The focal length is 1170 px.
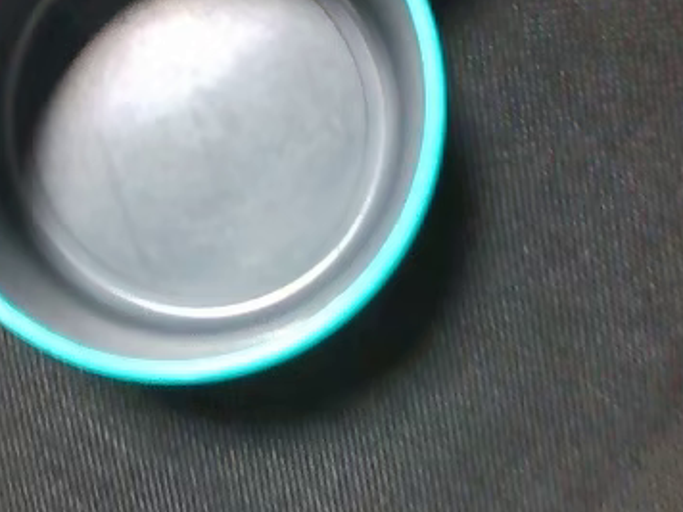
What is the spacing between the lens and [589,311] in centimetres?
30.0

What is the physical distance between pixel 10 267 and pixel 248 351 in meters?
0.059

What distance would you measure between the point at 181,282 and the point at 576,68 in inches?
4.42

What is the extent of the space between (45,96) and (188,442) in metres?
0.095

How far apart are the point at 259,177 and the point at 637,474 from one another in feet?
0.404

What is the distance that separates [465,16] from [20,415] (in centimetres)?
15.2

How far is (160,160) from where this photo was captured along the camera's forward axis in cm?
29.6

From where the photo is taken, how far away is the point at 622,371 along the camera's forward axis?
301 mm

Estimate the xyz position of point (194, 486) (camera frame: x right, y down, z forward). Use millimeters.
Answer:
(-38, 60, 300)

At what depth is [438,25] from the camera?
29.5 cm

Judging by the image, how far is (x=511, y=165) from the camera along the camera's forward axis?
0.298m

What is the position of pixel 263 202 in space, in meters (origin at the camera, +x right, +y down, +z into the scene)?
(-0.020, -0.014, 0.296)

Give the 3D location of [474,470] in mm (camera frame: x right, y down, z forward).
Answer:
(34, 56, 302)

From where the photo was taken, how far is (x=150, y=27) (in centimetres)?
29.4

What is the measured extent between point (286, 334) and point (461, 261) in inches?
2.87

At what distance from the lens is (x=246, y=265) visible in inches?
11.70

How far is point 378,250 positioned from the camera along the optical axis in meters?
0.242

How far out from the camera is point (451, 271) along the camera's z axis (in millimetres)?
299
